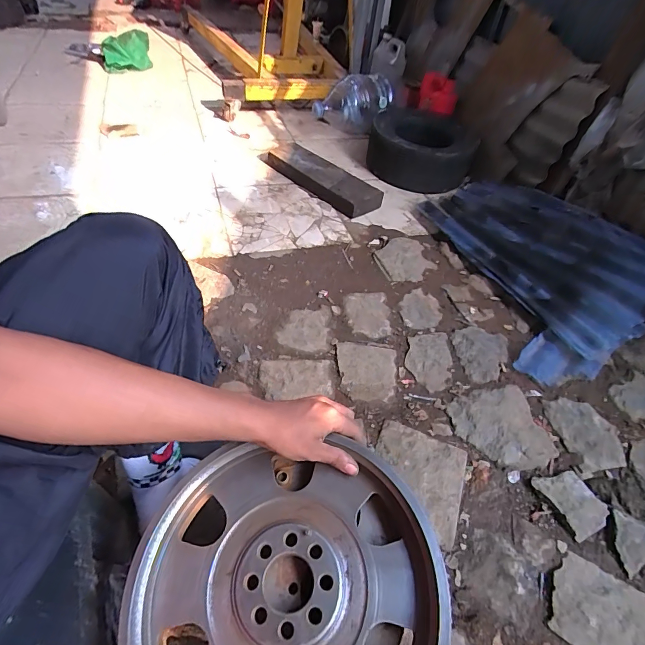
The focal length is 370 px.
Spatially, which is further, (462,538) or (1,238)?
(1,238)

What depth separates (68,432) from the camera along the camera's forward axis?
313 mm

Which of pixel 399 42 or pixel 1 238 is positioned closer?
pixel 1 238

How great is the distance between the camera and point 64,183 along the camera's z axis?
128.0cm

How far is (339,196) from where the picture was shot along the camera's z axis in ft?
4.50

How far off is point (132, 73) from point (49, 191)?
1076 mm

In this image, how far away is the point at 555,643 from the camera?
59.0 cm

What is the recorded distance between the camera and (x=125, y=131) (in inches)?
60.17

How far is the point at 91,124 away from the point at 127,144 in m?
0.22

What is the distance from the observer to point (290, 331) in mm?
958

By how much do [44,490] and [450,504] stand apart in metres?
0.64

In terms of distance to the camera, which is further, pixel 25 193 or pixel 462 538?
pixel 25 193

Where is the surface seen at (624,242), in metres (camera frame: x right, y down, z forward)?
(0.864, -0.228, 1.067)

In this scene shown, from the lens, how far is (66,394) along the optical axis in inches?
12.02

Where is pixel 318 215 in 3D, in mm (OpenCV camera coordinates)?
(-15, -394, 1369)

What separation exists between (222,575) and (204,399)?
0.19m

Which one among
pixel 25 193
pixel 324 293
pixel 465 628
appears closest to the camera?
pixel 465 628

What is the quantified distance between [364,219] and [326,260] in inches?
12.27

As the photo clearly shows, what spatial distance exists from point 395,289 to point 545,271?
0.43 m

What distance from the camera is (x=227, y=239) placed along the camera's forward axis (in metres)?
1.20

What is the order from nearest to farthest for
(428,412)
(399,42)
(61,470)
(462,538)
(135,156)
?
(61,470), (462,538), (428,412), (135,156), (399,42)

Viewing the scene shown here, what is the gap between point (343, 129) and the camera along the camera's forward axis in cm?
185.4

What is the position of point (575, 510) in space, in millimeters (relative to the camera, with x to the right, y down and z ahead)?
(477, 353, 702)
